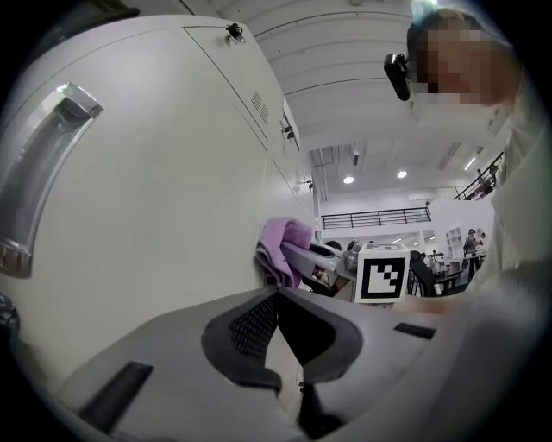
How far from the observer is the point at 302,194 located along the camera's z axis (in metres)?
0.532

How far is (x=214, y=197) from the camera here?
0.126 meters

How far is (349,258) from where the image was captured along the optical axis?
16.6 cm

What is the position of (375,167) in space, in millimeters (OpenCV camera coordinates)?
(3887, -2087, 4184)

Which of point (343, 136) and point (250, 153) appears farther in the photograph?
point (343, 136)

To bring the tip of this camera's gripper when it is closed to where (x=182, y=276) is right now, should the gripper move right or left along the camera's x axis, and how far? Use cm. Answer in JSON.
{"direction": "left", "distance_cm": 8.3}

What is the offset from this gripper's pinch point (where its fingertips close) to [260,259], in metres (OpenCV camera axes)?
(-0.031, 0.003, 0.076)

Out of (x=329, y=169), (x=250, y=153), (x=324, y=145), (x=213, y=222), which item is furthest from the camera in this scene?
(x=329, y=169)

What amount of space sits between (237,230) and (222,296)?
7.8 cm

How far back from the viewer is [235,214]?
0.503ft

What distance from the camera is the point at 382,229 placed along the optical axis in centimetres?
510.4

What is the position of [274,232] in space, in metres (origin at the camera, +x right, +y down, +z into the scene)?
(-0.003, 0.018, 0.198)

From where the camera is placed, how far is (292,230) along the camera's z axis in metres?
0.218

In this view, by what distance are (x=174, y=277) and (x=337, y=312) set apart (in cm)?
11.6

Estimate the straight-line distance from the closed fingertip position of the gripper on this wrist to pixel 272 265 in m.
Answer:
0.076

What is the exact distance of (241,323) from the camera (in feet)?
0.207

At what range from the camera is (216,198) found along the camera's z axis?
129 mm

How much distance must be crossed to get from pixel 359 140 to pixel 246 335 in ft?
6.626

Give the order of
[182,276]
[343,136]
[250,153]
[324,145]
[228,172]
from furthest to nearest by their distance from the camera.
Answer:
1. [324,145]
2. [343,136]
3. [250,153]
4. [228,172]
5. [182,276]

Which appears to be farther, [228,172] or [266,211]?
[266,211]

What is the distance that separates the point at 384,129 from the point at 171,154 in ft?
7.041

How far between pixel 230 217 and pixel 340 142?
188.6 cm

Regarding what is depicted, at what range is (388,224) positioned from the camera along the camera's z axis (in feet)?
16.424

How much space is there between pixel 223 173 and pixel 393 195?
7541 millimetres

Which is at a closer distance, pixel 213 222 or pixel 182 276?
pixel 182 276

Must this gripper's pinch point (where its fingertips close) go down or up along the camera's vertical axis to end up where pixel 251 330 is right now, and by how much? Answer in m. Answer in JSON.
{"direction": "down", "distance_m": 0.018}

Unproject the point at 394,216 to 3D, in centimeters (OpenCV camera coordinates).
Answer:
(560.0, -22.5, 493.7)
